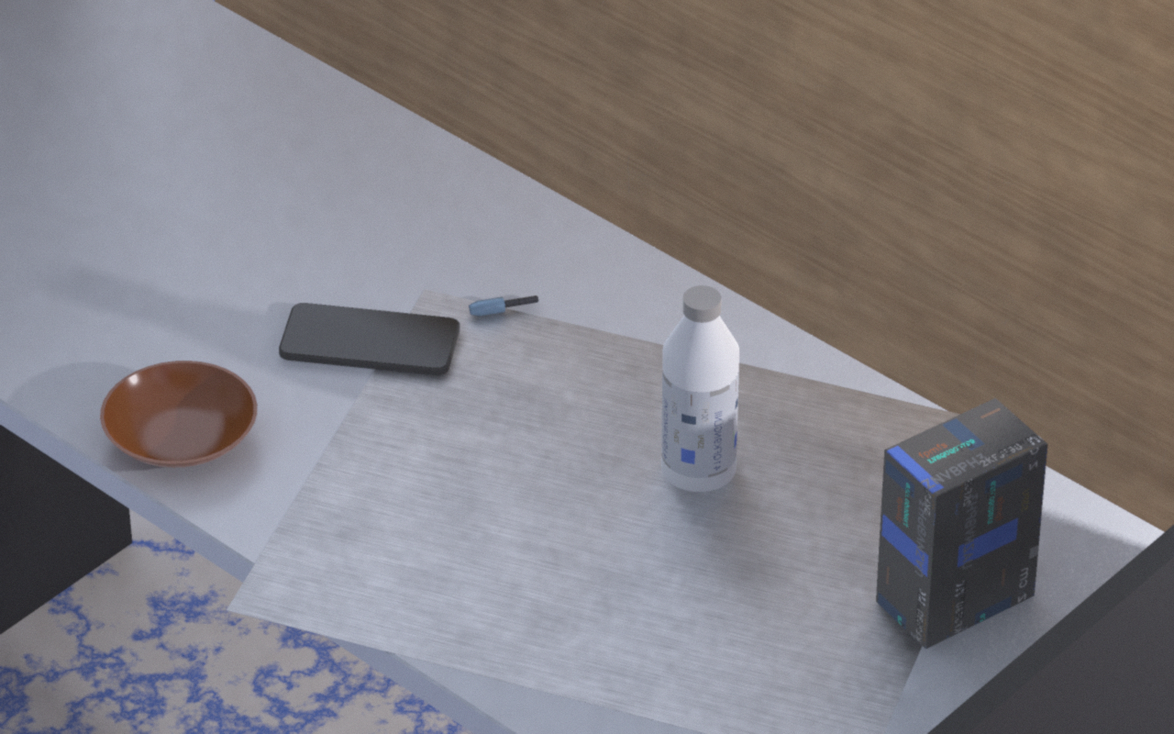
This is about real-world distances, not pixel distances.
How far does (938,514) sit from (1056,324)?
0.511 metres

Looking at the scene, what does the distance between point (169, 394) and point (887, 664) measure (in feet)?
2.136

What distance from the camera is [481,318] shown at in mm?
3661

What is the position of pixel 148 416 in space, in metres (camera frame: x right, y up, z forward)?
(-0.359, -0.040, 3.561)

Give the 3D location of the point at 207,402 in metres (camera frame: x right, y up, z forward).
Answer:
(-0.311, -0.029, 3.570)

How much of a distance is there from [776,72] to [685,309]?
484 mm

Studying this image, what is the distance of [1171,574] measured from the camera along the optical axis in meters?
3.063

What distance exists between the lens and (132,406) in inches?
140.11

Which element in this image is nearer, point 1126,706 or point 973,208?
point 1126,706

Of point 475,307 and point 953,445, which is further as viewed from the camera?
point 475,307

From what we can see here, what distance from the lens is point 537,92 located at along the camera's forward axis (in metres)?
4.080

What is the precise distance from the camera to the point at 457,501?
3488 millimetres

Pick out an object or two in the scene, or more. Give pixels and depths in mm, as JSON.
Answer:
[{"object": "plug", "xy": [498, 305], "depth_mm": 3658}, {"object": "phone", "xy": [370, 339], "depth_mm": 3629}]

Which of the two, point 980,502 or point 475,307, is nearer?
point 980,502

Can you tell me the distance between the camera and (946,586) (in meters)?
3.326

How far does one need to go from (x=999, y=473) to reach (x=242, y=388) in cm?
65.4

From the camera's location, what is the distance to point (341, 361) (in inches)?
142.11

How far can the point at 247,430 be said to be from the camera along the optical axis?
351.2cm
